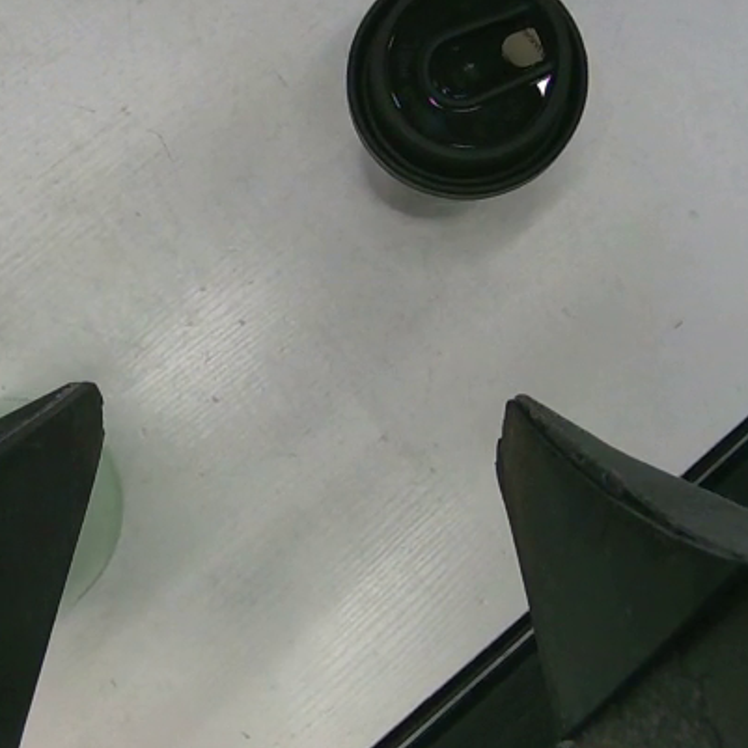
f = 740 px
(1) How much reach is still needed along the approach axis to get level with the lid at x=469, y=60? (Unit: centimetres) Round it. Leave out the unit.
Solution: 16
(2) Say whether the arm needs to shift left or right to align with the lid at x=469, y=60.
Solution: right
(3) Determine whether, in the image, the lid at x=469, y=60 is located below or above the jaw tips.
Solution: above
